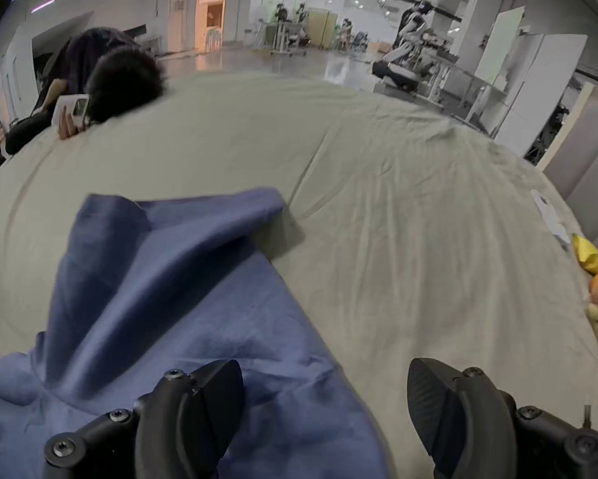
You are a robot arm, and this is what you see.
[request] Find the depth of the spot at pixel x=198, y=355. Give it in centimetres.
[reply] 11.8 cm.
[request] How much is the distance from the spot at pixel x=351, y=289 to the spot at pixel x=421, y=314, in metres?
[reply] 0.054 m.
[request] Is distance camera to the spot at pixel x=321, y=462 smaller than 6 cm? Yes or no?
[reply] No.
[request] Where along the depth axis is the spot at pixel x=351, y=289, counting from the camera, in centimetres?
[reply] 14.8 cm.
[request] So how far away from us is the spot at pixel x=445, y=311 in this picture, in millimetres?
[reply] 140 mm.
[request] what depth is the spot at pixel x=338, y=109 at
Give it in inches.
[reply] 14.7 in.
